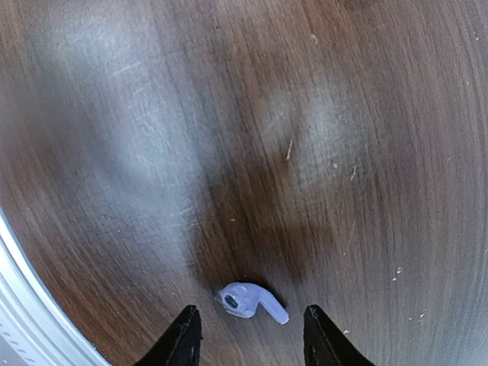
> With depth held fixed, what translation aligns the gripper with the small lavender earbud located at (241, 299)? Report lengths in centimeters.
0.4 cm left, 0.3 cm up
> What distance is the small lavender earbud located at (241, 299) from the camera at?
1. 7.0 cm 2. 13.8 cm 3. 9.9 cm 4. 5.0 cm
3
